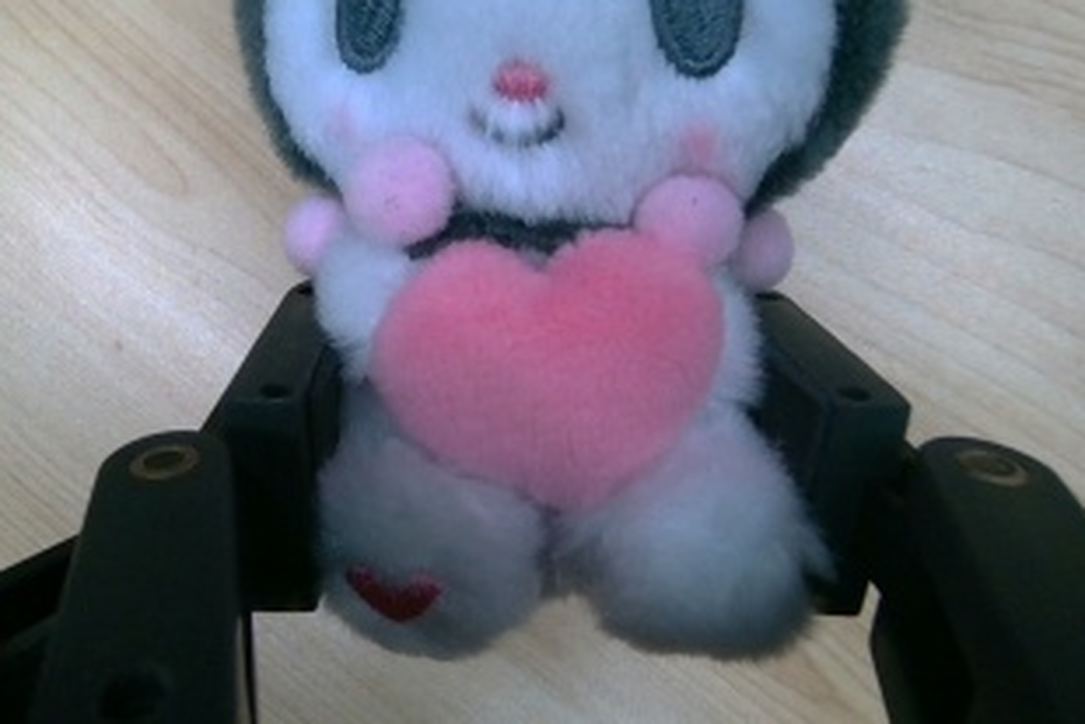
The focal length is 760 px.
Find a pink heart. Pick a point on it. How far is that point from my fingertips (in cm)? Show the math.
Where the fingertips would meet: pixel (527, 348), depth ≈ 11.2 cm
Pink heart: pixel (544, 365), depth ≈ 5.7 cm
Forward = object depth − fingertip depth = 5.7 − 11.2 = -5.5 cm
Right of the fingertips ≈ -0.3 cm
Down from the fingertips ≈ -0.2 cm
Total distance = √(forward² + right² + down²) = √((-5.5)² + (-0.3)² + (-0.2)²) = 5.5 cm
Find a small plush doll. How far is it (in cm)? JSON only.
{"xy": [568, 64], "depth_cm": 5.9}
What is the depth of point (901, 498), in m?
0.070
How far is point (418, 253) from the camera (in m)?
0.066
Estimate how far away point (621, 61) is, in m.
0.059
